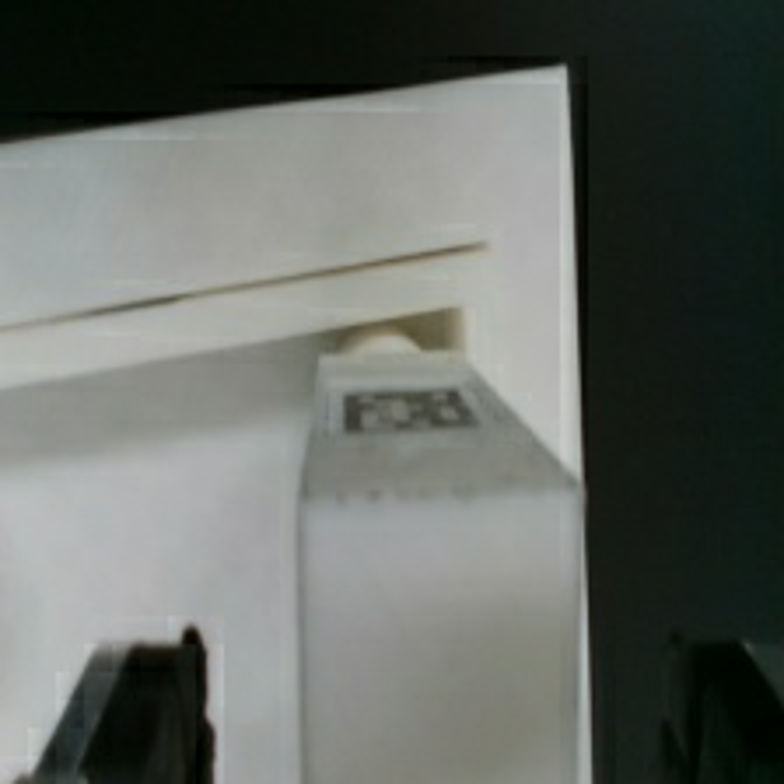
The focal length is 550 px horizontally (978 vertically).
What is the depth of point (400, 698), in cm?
6.1
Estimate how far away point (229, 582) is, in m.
0.145
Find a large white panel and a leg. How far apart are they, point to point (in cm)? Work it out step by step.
Large white panel: pixel (159, 456), depth ≈ 14.0 cm
Leg: pixel (428, 526), depth ≈ 6.0 cm
Offset in the image plane ≈ 6.4 cm
Depth offset = 14.0 - 6.0 = 8.0 cm
Straight-line distance = √(offset in the image plane² + depth offset²) = √(6.4² + 8.0²) = 10.2 cm
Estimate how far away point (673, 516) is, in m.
0.164
